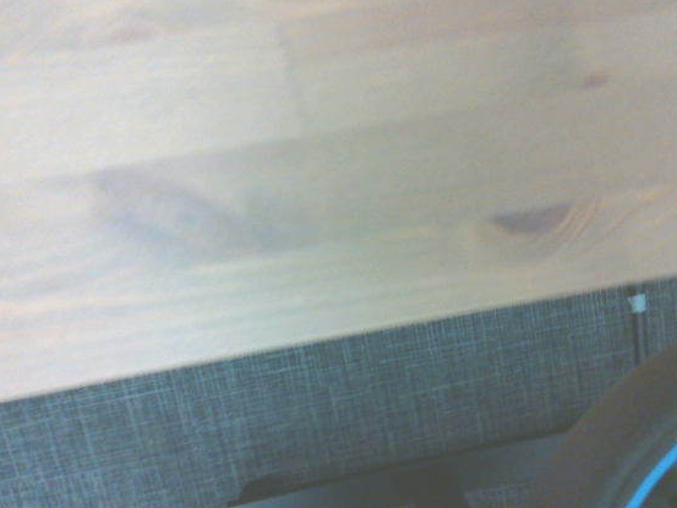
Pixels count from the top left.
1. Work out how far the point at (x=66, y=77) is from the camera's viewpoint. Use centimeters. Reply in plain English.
It's about 26.4 cm away.
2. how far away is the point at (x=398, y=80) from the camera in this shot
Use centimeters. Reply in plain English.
The point at (x=398, y=80) sits about 26.4 cm away.
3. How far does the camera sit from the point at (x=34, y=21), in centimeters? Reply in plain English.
Depth: 26.0 cm.
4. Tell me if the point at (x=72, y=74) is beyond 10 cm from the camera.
yes
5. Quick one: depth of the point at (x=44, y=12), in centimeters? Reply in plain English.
25.9 cm.
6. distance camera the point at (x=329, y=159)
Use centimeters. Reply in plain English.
I'd say 27.0 cm.
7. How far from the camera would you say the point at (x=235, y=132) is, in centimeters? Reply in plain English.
Roughly 26.6 cm.
